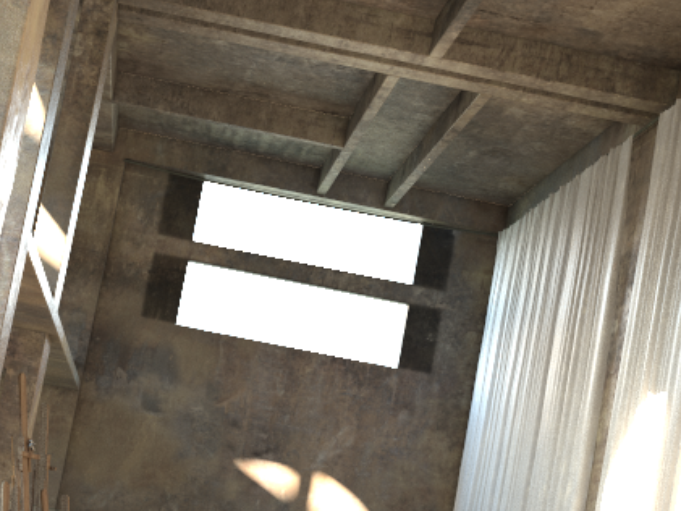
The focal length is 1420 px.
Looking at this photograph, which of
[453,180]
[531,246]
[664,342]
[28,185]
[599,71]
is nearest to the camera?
[28,185]

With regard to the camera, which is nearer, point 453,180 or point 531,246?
point 531,246

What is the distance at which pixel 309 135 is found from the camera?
2600cm

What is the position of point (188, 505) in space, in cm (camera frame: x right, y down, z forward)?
(-308, 507, 2847)

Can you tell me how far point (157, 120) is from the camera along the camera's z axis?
92.9 ft

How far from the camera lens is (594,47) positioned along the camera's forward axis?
21.0m

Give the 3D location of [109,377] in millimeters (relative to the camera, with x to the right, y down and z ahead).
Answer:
(-4723, 2490, 28696)

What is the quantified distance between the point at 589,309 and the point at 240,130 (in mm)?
8736

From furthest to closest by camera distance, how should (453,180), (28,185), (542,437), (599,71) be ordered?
(453,180) > (542,437) > (599,71) > (28,185)

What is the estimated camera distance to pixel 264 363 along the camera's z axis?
95.9ft

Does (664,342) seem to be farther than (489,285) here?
No

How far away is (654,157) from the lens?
21072mm

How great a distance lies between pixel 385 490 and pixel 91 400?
20.7 feet

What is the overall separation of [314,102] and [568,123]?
14.5 ft

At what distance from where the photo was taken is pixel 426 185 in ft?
97.5

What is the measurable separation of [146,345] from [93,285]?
1646 mm

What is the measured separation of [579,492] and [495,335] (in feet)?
24.0

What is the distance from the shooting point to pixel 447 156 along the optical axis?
27444 mm

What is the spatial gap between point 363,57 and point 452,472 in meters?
11.1

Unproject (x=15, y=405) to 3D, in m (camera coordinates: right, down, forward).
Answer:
(-4.44, 2.04, 19.06)

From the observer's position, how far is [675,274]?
63.0 ft

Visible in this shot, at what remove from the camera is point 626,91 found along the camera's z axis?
21.2 meters

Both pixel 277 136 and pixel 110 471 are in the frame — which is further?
pixel 110 471
